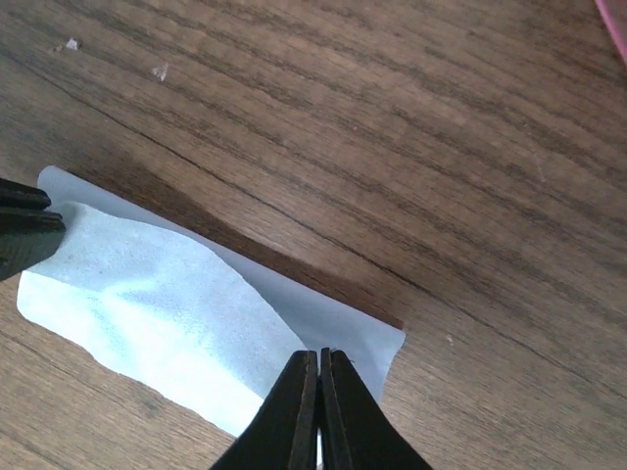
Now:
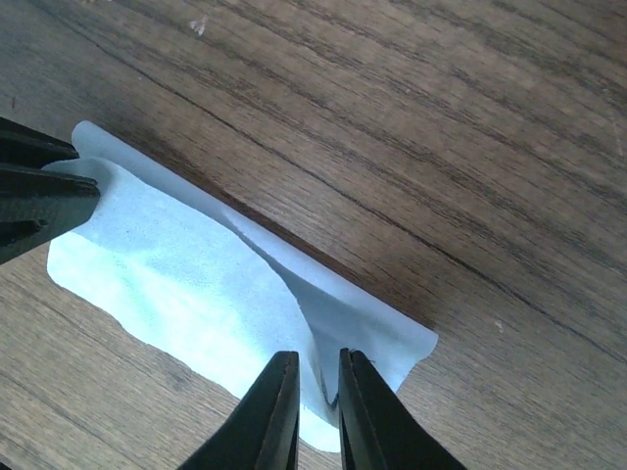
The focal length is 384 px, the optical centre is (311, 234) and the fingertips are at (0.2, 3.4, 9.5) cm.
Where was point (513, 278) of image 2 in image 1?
[459, 295]
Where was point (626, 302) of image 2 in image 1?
[558, 312]
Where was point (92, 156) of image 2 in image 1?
[62, 200]
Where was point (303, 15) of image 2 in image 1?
[257, 62]
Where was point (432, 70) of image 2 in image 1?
[375, 109]
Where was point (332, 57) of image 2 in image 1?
[285, 99]
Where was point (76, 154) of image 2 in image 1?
[48, 201]
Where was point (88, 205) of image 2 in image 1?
[52, 240]
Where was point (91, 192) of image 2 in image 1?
[55, 227]
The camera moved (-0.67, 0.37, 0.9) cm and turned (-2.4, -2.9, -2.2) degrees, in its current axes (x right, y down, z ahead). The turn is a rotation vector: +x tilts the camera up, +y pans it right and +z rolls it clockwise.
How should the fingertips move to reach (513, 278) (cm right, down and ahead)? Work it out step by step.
In image 1: (459, 295)
Lens distortion: small
With the camera's turn undone = (459, 295) rotated by (2.4, 2.9, 2.2) degrees = (479, 286)
Shift in x = 479 - 513 = -34 px
Pixels from centre = 479 - 311 = 168 px
Depth = (focal length × move right - pixels from centre × move ahead) / shift = (384 × (-0.67) - 168 × 0.9) / (-34) = (-257.28 - 151.2) / (-34) = -408.48 / (-34) = 12.0 cm
Right of the camera = (x - centre x) × depth / focal length = (513 - 311) × 12.0 / 384 = 6.3 cm
Down from the camera = (y - centre y) × depth / focal length = (278 - 234) × 12.0 / 384 = 1.4 cm
Offset = (right, down, depth) - fingertips = (6.3, 1.4, 12.0) - (0.2, 3.4, 9.5) = (6.1, -2.0, 2.5) cm
Between the fingers? no
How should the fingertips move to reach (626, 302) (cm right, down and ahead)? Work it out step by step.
In image 1: (558, 312)
Lens distortion: small
With the camera's turn undone = (558, 312) rotated by (2.4, 2.9, 2.2) degrees = (581, 308)
Shift in x = 581 - 626 = -45 px
Pixels from centre = 581 - 311 = 270 px
Depth = (focal length × move right - pixels from centre × move ahead) / shift = (384 × (-0.67) - 270 × 0.9) / (-45) = (-257.28 - 243) / (-45) = -500.28 / (-45) = 11.1 cm
Right of the camera = (x - centre x) × depth / focal length = (626 - 311) × 11.1 / 384 = 9.1 cm
Down from the camera = (y - centre y) × depth / focal length = (302 - 234) × 11.1 / 384 = 2.0 cm
Offset = (right, down, depth) - fingertips = (9.1, 2.0, 11.1) - (0.2, 3.4, 9.5) = (8.9, -1.4, 1.6) cm
Between the fingers? no
